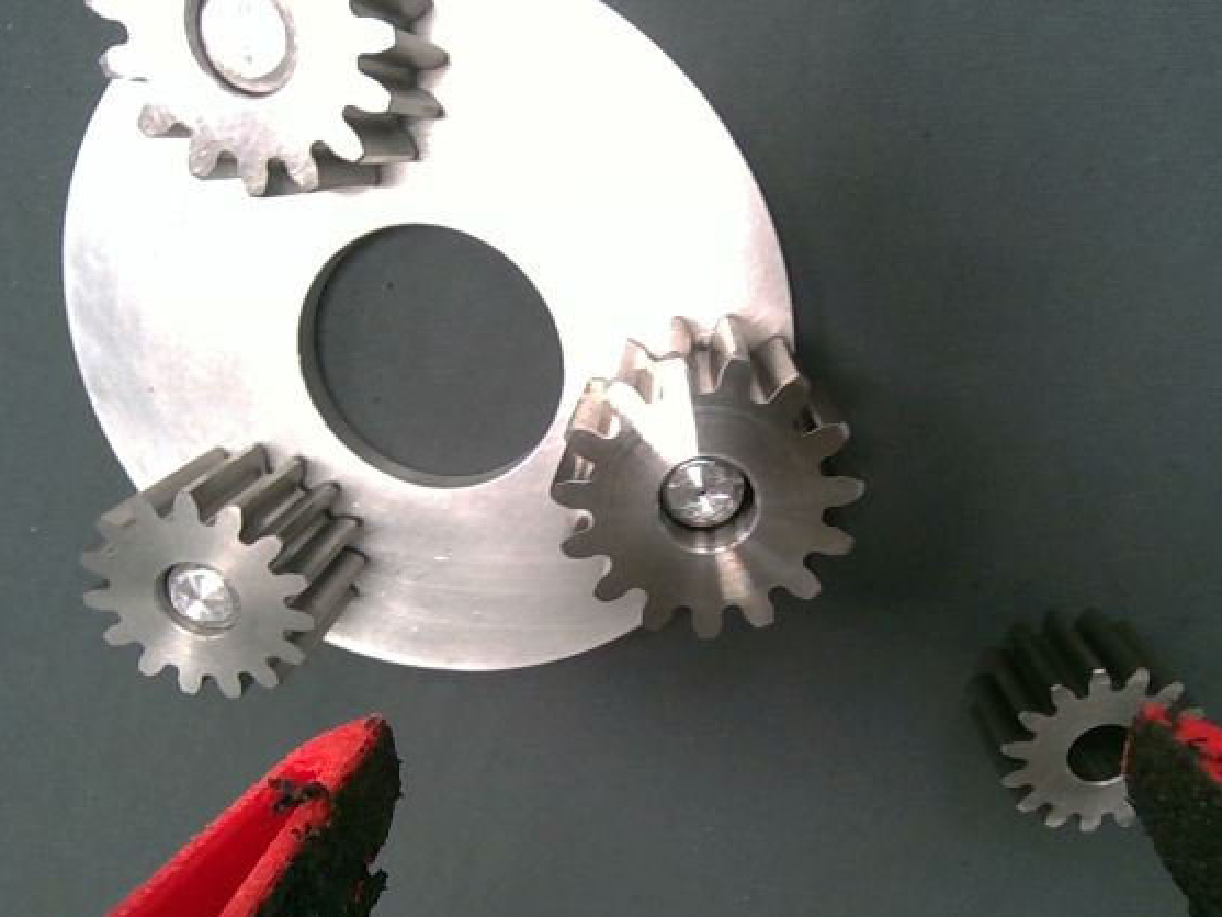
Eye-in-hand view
the larger gear at pixel 292,93 depth from viewpoint ... 117 mm
the smaller gear at pixel 224,564 est. width ... 39 mm
the round silver plate at pixel 575,154–the smaller gear at pixel 224,564 distance ... 94 mm
